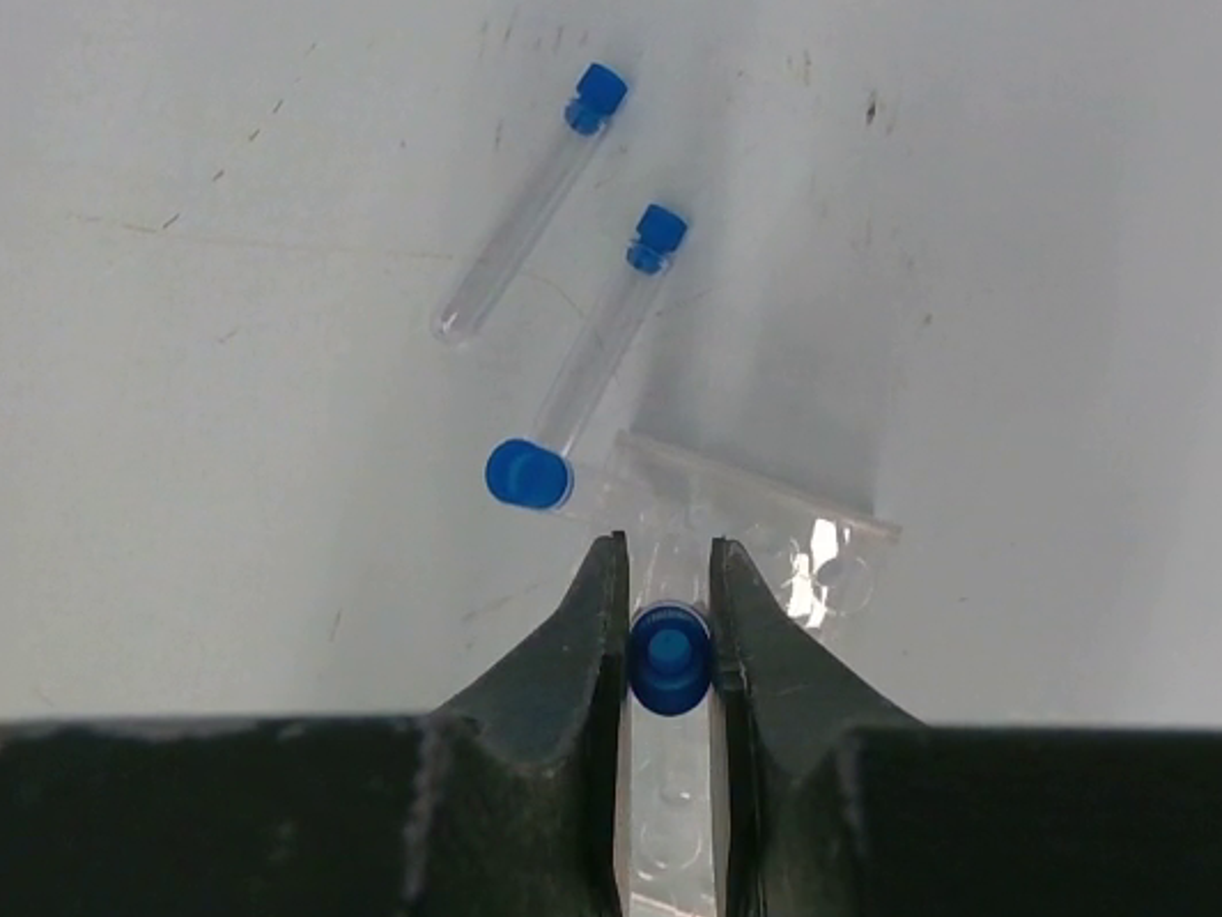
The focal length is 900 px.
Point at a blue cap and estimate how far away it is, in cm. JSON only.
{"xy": [669, 660], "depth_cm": 13.0}
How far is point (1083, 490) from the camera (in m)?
0.250
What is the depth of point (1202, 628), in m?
0.249
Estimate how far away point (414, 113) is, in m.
0.255
